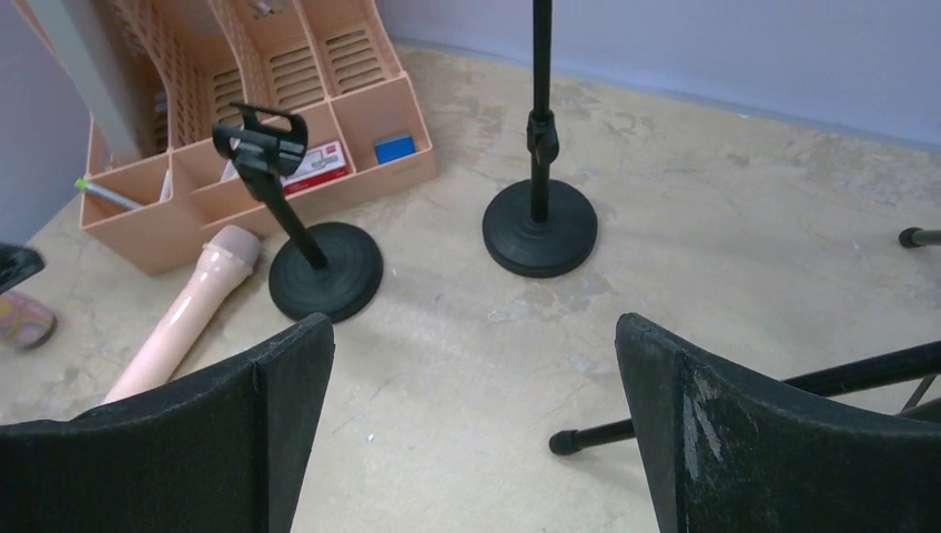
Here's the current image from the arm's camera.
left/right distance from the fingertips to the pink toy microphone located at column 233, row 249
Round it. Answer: left 23 cm
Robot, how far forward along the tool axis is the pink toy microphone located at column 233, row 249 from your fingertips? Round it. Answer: 22 cm
